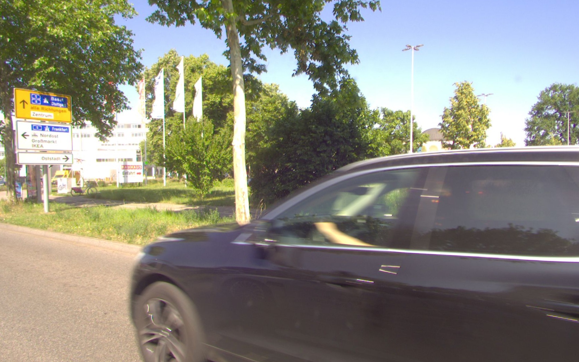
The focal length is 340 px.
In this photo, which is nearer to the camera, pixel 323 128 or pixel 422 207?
pixel 422 207

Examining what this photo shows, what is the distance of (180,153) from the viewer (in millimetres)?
21179

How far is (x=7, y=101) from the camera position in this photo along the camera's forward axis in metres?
16.5

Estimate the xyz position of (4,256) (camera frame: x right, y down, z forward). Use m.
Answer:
(-5.77, 1.48, 7.14)

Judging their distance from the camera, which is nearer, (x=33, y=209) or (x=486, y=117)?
(x=33, y=209)

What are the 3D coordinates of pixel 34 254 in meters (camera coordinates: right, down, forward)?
(-5.28, 1.47, 7.30)

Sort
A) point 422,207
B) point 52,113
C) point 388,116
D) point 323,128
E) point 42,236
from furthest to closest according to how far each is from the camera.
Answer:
point 388,116 → point 52,113 → point 323,128 → point 42,236 → point 422,207

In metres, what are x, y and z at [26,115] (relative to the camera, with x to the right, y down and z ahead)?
(-10.62, -2.56, 14.21)

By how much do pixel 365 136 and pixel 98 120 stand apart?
13848 mm

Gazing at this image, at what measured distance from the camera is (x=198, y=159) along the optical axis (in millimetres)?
20316

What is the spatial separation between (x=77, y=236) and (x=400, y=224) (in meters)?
8.63

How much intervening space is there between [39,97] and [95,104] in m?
4.05

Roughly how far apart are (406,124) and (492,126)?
1689cm

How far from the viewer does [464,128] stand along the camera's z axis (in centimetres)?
1911

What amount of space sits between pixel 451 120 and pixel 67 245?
1810 cm

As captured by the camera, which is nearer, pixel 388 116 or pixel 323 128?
pixel 323 128

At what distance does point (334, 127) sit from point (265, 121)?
13232 mm

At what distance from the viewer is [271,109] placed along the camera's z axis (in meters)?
26.2

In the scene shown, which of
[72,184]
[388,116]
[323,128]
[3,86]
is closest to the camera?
[323,128]

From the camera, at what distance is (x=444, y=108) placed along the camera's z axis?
19.5 m

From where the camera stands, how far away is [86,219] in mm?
11772

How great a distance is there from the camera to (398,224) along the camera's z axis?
3.30m

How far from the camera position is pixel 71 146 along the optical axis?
15394 mm
